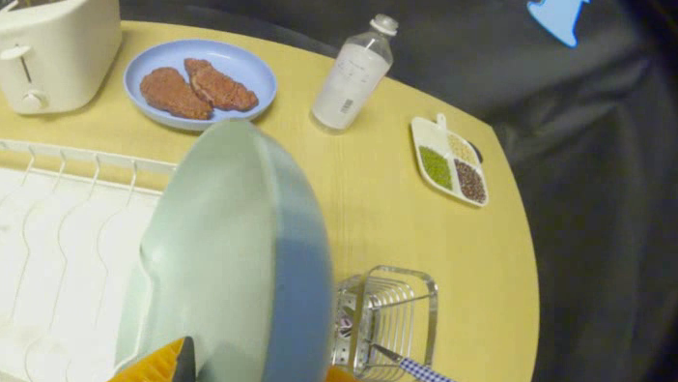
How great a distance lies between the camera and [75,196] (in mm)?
234

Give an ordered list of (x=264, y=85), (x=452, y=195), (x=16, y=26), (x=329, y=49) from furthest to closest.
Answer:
(x=329, y=49)
(x=452, y=195)
(x=264, y=85)
(x=16, y=26)

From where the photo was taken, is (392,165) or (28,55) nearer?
(28,55)

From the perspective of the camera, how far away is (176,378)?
8.3cm

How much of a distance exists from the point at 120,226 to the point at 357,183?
11.15 inches

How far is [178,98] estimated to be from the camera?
344 mm

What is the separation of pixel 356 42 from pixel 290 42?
0.403m

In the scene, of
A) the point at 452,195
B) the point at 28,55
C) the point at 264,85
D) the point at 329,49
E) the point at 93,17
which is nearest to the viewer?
the point at 28,55

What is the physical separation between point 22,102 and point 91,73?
0.335 feet

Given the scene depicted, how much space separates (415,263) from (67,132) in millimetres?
474

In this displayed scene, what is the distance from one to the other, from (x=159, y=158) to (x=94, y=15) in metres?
0.234

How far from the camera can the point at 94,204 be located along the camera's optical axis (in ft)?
0.788

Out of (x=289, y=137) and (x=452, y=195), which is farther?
(x=452, y=195)

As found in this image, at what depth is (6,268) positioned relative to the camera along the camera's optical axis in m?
0.161

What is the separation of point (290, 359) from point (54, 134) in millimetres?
409

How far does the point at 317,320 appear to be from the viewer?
0.072 m

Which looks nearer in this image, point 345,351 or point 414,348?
point 345,351

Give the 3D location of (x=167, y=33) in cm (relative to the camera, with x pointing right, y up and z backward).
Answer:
(-27.5, 34.0, -44.4)

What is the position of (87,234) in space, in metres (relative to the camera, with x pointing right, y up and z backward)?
(-0.229, -0.043, -0.222)

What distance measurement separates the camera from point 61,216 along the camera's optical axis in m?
0.217

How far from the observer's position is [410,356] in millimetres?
306

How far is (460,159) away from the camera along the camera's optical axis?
1.696ft

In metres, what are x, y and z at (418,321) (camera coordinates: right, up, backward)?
(0.104, -0.166, -0.335)
